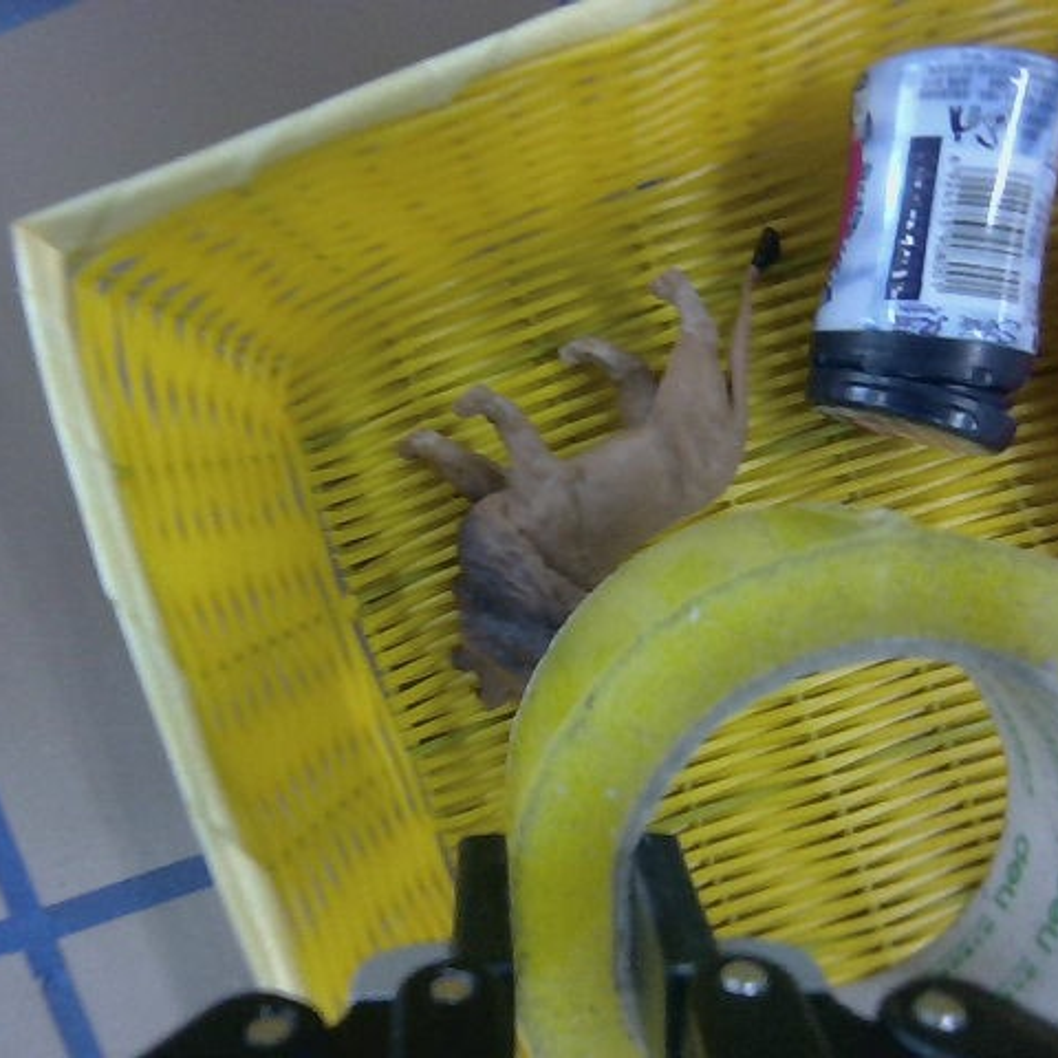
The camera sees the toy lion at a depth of 24 centimeters.
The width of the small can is 4 centimeters.
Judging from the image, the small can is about 8 centimeters long.
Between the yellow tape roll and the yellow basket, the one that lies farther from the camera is the yellow tape roll.
